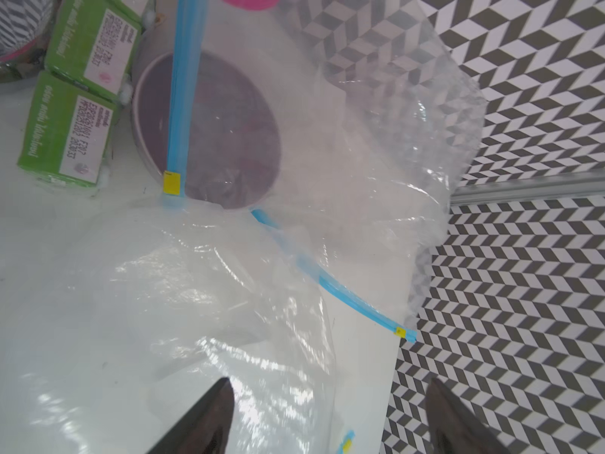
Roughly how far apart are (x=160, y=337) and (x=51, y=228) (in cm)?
11.2

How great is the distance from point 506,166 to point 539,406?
404mm

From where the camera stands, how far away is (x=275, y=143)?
0.249 metres

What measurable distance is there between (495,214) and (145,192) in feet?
2.148

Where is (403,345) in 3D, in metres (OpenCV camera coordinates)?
(0.249, 0.272, 0.599)

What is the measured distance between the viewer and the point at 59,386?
0.611ft

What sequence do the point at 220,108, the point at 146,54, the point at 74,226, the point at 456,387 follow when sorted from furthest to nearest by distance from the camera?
the point at 456,387 → the point at 220,108 → the point at 74,226 → the point at 146,54

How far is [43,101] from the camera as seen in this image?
0.445 feet

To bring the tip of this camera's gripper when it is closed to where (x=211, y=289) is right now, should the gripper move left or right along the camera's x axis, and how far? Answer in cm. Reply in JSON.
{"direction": "left", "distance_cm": 9.3}

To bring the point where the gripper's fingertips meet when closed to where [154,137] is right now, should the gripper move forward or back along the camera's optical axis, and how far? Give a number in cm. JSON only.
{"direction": "forward", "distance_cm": 8.3}

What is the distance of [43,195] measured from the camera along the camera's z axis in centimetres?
18.5

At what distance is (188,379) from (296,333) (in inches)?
5.18

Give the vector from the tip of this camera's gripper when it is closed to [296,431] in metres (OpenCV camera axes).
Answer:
(-0.012, 0.197, 0.229)

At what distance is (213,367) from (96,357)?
0.098m

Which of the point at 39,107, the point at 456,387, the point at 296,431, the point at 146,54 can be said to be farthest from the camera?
the point at 456,387

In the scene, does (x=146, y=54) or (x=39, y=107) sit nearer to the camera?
(x=39, y=107)

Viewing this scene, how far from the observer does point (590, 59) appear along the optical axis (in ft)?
0.934

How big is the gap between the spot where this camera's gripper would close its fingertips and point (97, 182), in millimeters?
153

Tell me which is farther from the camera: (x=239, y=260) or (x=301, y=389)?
(x=301, y=389)

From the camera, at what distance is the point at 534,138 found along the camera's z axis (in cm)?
40.4

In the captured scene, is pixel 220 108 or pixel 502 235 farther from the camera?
pixel 502 235

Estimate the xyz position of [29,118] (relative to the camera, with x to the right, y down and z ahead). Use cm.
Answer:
(-13.4, -4.9, 13.3)

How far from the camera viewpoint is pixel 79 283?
0.638ft

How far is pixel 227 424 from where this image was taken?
0.276ft

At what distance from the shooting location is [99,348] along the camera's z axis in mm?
201

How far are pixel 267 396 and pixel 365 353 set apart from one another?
205 mm

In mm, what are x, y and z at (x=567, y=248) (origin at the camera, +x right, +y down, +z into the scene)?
(490, 36, 445)
